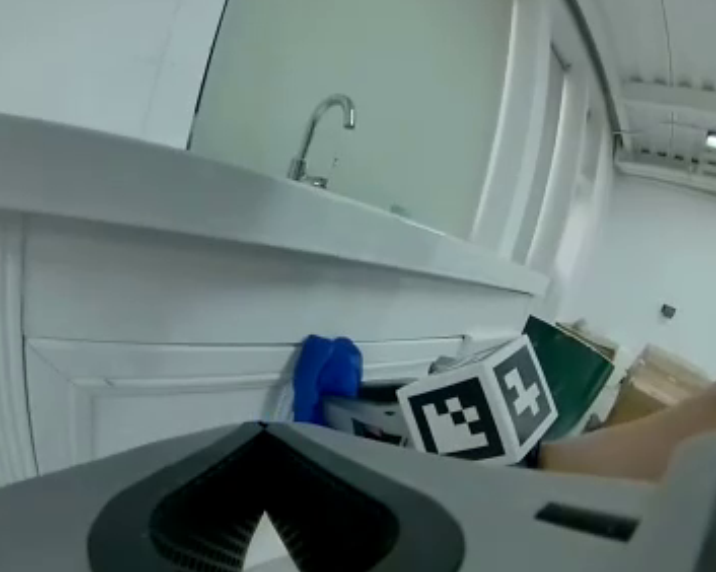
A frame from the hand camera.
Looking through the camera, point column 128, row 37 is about 39.2 cm away.
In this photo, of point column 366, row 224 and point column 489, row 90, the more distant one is point column 489, row 90.
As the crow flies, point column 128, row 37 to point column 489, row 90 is 170.0 cm.
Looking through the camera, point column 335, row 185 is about 105.1 cm away.
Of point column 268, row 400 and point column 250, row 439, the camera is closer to point column 250, row 439.
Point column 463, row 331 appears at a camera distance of 52.9 cm.
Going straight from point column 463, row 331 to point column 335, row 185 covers 72.0 cm.
